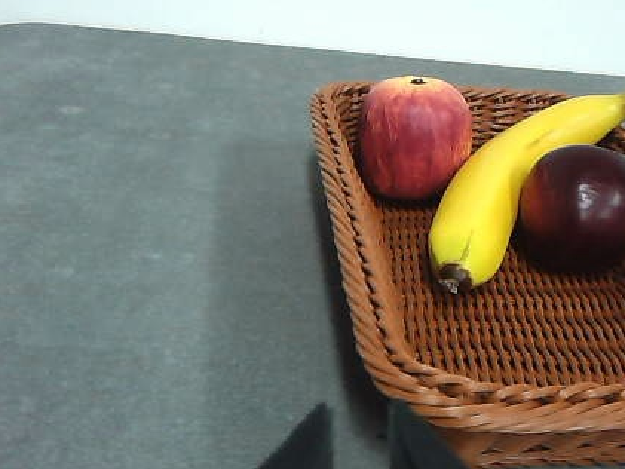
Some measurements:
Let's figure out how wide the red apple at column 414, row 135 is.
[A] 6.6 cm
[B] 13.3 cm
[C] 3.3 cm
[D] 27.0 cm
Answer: [A] 6.6 cm
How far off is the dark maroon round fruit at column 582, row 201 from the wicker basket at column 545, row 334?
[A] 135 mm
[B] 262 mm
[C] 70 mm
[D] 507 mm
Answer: [C] 70 mm
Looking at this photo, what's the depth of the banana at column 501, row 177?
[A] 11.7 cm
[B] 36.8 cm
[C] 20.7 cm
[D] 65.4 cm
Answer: [B] 36.8 cm
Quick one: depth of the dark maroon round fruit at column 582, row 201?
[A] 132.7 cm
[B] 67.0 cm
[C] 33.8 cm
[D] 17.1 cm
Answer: [C] 33.8 cm
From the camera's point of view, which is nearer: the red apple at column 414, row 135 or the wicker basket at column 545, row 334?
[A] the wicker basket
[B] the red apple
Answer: [A] the wicker basket
